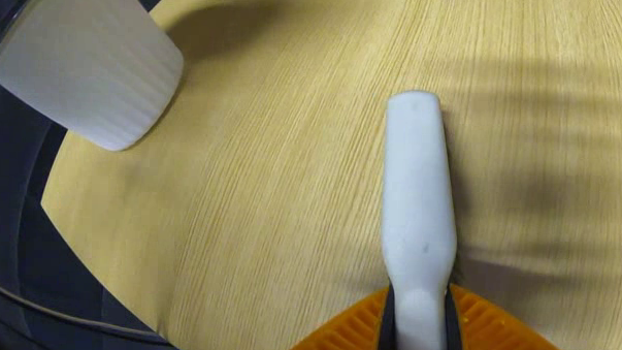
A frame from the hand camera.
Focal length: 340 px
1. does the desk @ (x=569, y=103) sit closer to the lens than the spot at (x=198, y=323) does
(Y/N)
Y
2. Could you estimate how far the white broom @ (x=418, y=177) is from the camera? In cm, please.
14.5 centimetres
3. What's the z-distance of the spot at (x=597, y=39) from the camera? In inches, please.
5.7 inches
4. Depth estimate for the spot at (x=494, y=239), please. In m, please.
0.143 metres
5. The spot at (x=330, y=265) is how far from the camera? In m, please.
0.175 metres
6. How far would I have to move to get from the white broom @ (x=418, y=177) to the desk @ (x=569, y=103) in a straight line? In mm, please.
109 millimetres
